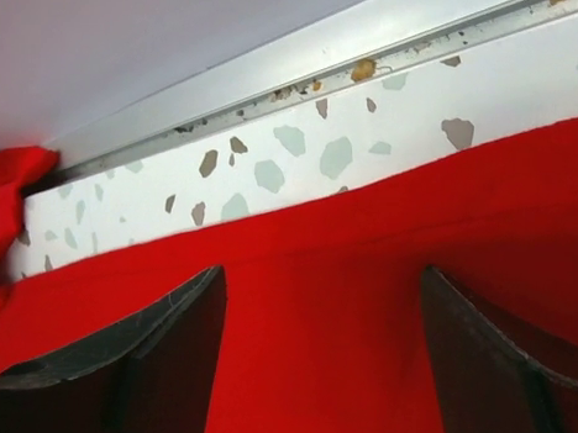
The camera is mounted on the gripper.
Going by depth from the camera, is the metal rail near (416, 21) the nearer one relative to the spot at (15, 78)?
Yes.

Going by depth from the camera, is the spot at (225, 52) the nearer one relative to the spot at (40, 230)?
Yes.

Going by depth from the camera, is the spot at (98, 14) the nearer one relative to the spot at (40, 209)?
Yes.

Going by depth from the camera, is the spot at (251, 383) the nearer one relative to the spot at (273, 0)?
No.

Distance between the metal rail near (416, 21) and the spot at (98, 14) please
10.4 centimeters.

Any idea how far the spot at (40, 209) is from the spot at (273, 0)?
21.9 centimeters.

